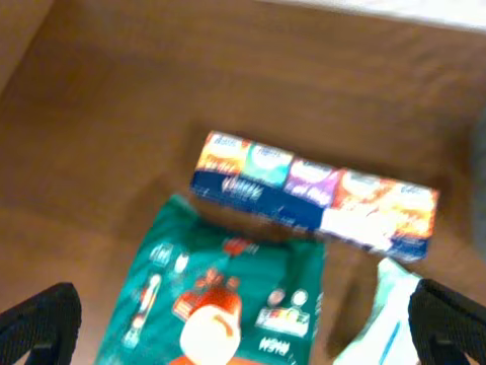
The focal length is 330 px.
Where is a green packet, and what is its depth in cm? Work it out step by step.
Position in the image: (220, 304)
Endpoints: (128, 277), (314, 337)
Size in the image = √((314 - 128)² + (337 - 277)²) = 195 px
True size ≈ 19.3 cm
Depth = focal length × true size / size in the image = 330 × 19.3 / 195 = 32.7 cm
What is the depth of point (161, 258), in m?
0.338
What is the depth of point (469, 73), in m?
0.457
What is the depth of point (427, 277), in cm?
37.6
